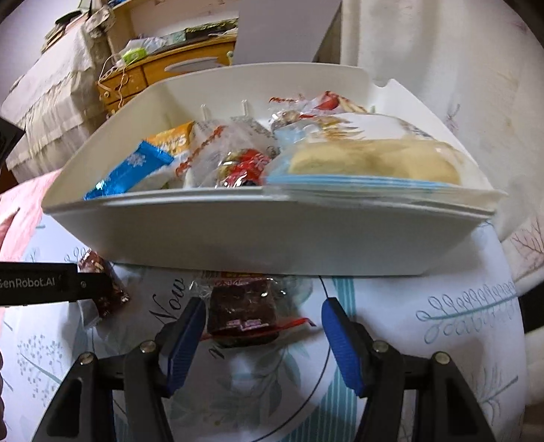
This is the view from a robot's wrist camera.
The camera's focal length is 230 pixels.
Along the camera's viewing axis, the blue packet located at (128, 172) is 13.5 centimetres out.
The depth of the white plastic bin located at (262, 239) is 10.8 centimetres.
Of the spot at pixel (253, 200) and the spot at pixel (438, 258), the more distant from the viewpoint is the spot at pixel (438, 258).
